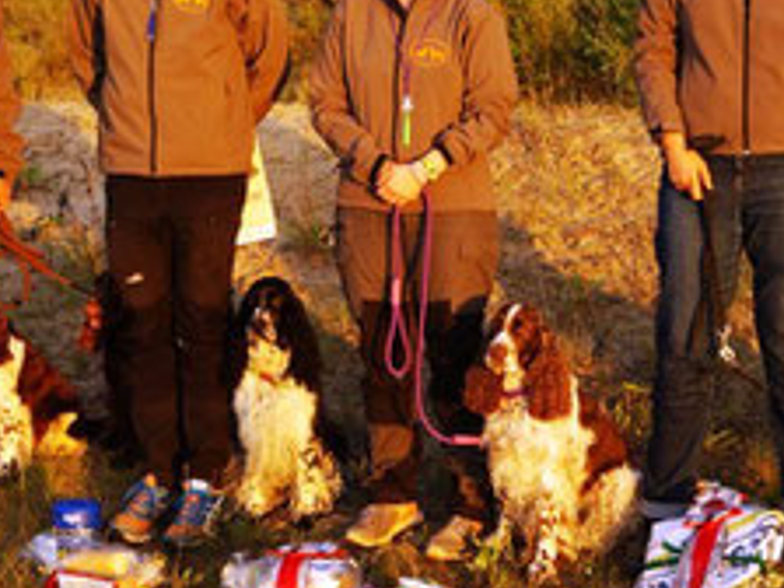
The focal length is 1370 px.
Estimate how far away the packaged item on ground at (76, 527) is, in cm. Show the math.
Edge pixels: (50, 523), (102, 523)
Actual span ≈ 19.6 cm
Span in pixels = 102 - 50 = 52 px
Depth = focal length · actual span / span in pixels = 1370 · 19.6 / 52 = 516.4 cm
